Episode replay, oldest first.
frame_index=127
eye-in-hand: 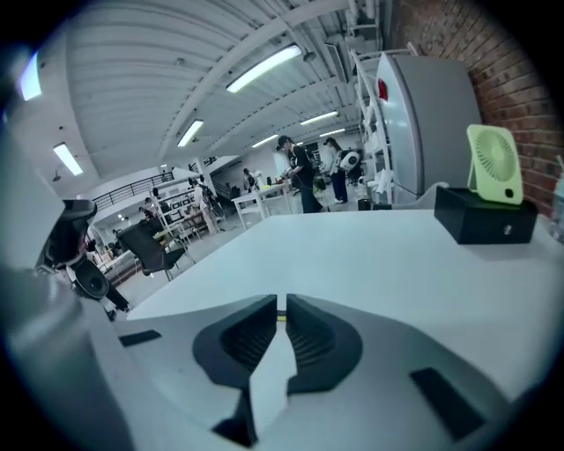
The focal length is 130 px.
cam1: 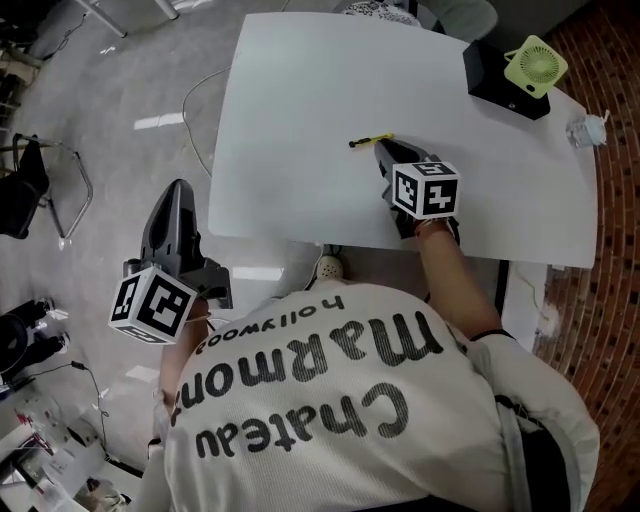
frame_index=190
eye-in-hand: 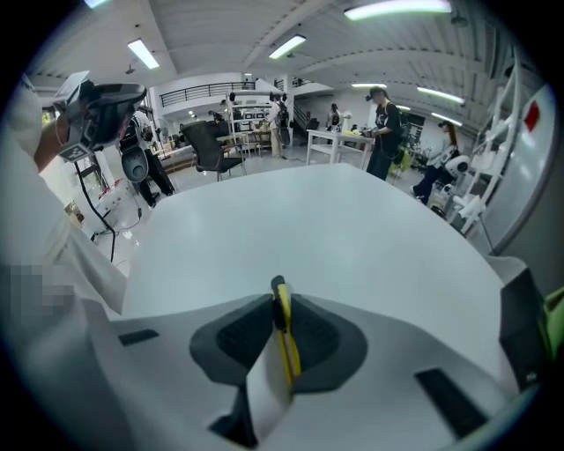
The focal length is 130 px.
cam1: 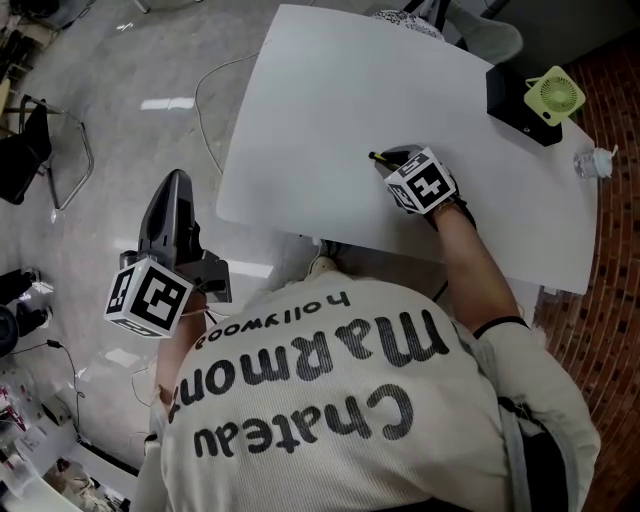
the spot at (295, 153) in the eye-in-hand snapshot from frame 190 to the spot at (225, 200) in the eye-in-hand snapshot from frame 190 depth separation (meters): 3.43
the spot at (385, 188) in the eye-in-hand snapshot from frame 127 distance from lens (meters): 1.04
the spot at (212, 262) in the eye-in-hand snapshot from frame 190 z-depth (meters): 0.15
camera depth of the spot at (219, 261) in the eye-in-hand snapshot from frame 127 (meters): 0.33
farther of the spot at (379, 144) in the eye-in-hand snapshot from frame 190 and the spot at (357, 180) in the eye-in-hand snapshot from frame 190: spot at (379, 144) in the eye-in-hand snapshot from frame 190
